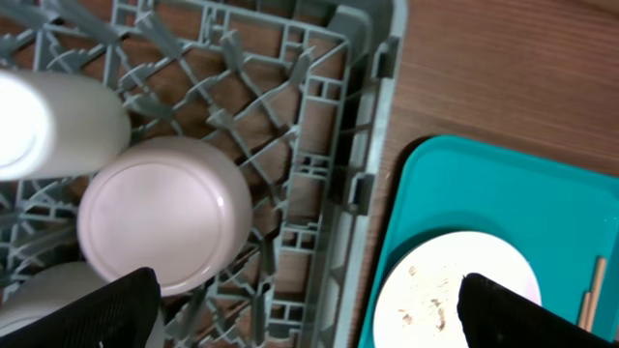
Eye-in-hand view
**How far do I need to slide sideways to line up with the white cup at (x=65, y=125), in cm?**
Maybe 13.5 cm to the left.

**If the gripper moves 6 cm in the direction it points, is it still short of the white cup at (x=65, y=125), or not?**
yep

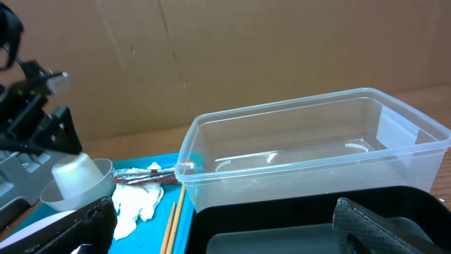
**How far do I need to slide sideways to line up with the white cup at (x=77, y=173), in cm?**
Maybe 24.3 cm to the left.

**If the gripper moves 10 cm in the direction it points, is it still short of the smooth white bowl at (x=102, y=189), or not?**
yep

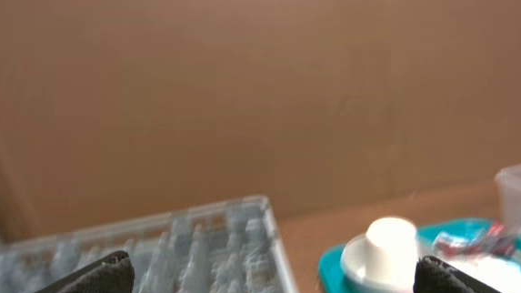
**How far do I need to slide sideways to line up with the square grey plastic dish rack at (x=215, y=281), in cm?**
Maybe 9.3 cm to the left.

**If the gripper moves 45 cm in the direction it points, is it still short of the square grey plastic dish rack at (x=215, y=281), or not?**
nope

